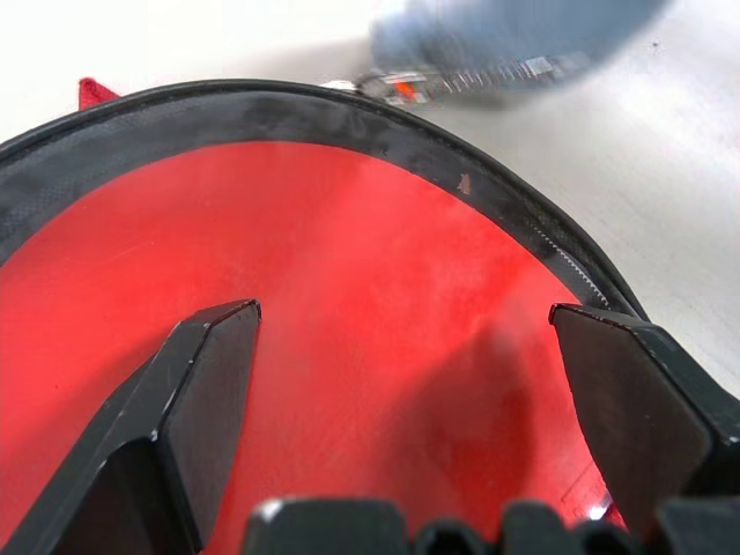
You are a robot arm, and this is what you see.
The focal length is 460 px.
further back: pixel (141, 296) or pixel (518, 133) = Pixel (518, 133).
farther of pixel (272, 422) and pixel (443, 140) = Pixel (443, 140).
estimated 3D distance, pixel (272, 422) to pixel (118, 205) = 6.6 cm.
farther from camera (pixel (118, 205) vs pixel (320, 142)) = Pixel (320, 142).
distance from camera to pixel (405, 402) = 10.4 cm.
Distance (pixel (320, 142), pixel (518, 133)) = 7.7 cm.
